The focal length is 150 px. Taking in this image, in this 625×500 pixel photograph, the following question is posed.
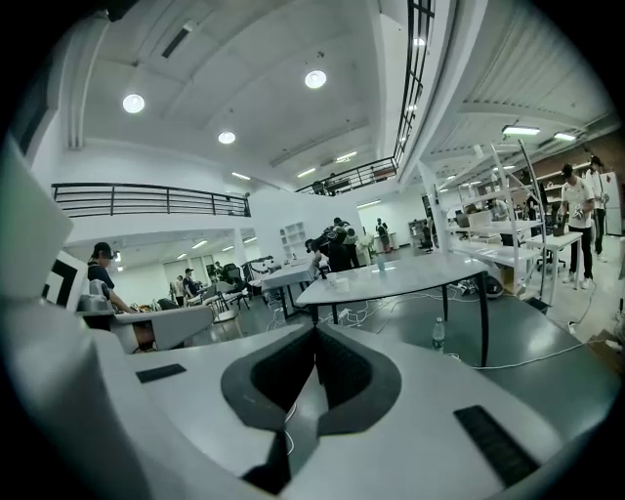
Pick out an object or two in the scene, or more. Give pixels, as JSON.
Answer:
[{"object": "cups", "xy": [338, 277]}]

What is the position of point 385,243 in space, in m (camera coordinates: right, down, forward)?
(2.754, -0.341, 5.541)

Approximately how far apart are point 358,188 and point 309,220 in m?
2.537

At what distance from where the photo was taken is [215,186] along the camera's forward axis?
431.9 centimetres

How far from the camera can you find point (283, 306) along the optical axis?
2238 mm

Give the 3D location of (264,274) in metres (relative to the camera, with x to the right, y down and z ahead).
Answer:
(-1.556, 0.684, 4.277)

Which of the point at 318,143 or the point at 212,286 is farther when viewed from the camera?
the point at 318,143

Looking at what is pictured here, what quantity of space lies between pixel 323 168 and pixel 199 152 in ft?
16.457

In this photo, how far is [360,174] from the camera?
551.1cm

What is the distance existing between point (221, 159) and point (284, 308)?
5.644 meters

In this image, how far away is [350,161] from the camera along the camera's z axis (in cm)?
581.3

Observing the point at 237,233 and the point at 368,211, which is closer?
the point at 237,233

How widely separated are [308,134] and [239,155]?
292.1 cm

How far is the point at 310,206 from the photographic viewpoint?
4.604 meters

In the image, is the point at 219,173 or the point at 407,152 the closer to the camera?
the point at 407,152

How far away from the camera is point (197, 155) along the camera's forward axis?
3.577m

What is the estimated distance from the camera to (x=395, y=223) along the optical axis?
5.406m

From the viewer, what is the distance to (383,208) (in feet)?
18.070
